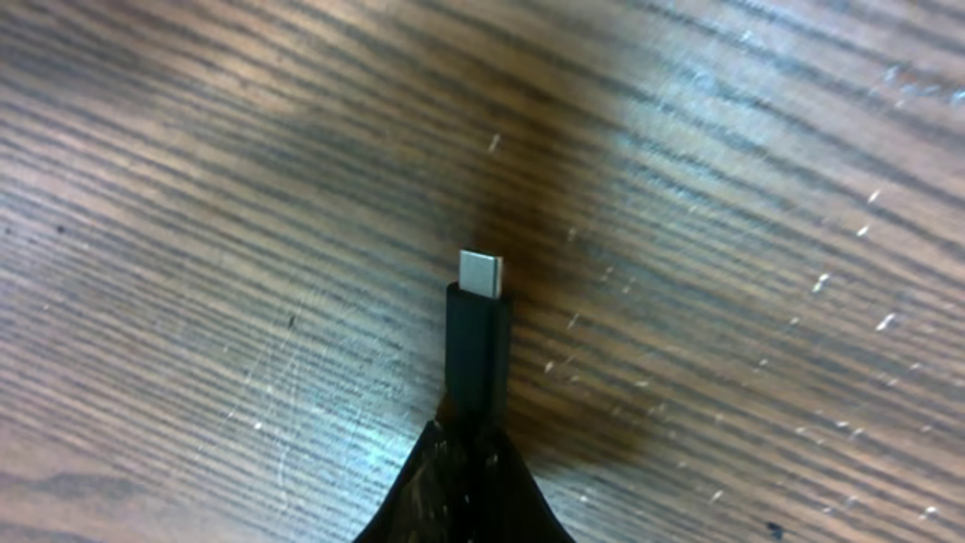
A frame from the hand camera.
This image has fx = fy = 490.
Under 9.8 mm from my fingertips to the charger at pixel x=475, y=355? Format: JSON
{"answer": false}
